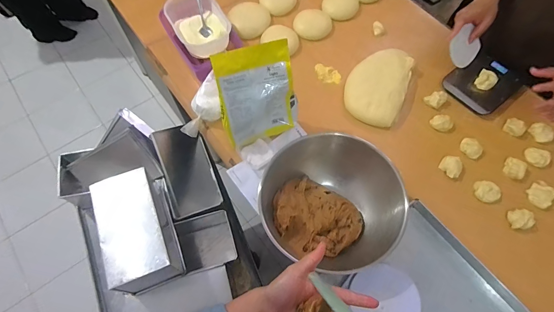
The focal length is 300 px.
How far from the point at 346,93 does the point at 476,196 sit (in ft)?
1.206

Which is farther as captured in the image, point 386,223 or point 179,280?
point 179,280

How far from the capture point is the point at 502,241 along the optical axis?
25.12 inches

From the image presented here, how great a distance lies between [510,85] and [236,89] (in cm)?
66.3

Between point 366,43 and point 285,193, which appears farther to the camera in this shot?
point 366,43

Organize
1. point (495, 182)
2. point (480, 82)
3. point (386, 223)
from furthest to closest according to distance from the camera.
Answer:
1. point (480, 82)
2. point (495, 182)
3. point (386, 223)

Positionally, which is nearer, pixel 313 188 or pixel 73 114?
pixel 313 188

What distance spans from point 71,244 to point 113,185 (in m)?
1.073

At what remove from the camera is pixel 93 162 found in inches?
32.64

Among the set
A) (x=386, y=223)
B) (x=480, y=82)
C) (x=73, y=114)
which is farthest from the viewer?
(x=73, y=114)

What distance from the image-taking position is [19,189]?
153.4 centimetres

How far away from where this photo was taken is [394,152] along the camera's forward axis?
72.6 centimetres

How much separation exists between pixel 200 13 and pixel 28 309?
141.7 cm

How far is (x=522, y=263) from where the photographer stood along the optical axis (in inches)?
24.37

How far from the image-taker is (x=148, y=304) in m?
0.677

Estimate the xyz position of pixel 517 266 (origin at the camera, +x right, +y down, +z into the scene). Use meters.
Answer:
(0.492, 0.227, 0.620)

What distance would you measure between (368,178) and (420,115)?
0.278 metres

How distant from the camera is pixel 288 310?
369mm

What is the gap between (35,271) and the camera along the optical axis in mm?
1388

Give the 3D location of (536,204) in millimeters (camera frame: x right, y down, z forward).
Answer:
(546, 102, 645)

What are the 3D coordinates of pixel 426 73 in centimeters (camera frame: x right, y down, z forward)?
(38.0, -20.8, 79.7)

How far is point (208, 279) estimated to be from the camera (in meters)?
0.704

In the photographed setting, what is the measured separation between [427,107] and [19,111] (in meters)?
1.997
